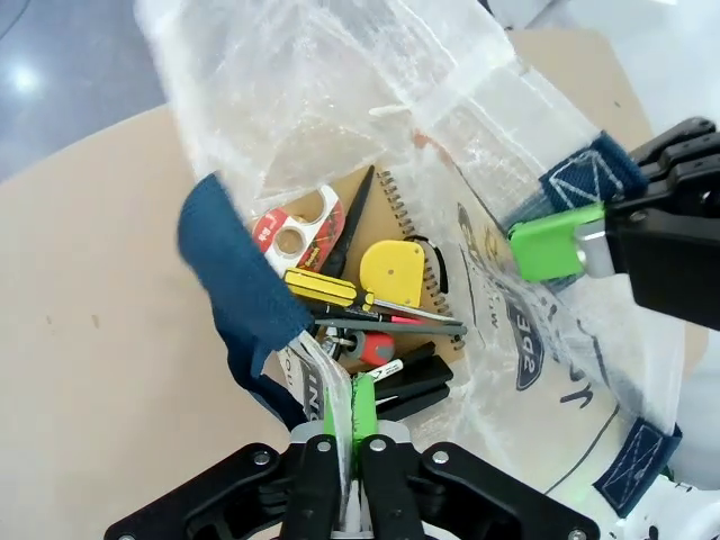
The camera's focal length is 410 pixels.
Depth-wise, of the point at column 622, row 93 and the point at column 138, row 72, the nearer is the point at column 622, row 93.
Relative to the camera, the point at column 93, row 235 sits at a depth of 35.6 cm.
The actual distance between the point at column 138, row 72 and the point at column 105, row 480 is close to 142.0 cm.
The distance between the lens and the point at column 29, row 203 is 33.9 cm.
The point at column 66, row 199 has a depth from the camera of 35.1 cm.
From where the picture was taken, the point at column 93, row 232 is about 35.7 cm away.
